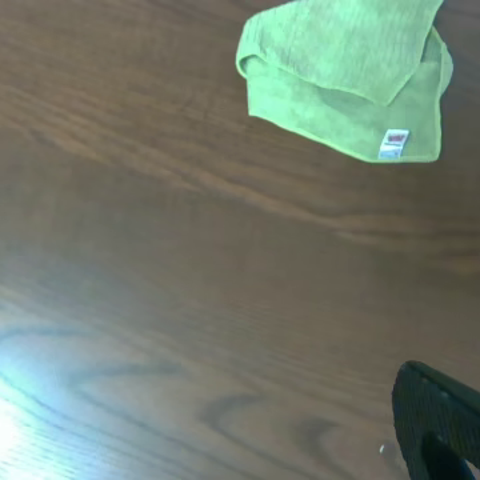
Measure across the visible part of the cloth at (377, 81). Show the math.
Actual span ≈ 21.0 cm
Opposite edges: (247, 81), (448, 81)
Span in pixels = 448 − 247 = 201 px
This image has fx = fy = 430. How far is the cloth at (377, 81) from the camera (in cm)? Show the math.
Distance from the camera = focal length × actual span ÷ span in pixels = 430 × 21.0 ÷ 201 = 44.9 cm
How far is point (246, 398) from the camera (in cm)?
42.5
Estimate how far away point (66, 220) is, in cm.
46.3
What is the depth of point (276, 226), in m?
0.457
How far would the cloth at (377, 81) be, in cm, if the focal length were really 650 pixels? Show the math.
Distance from the camera = focal length × actual span ÷ span in pixels = 650 × 21.0 ÷ 201 = 67.9 cm
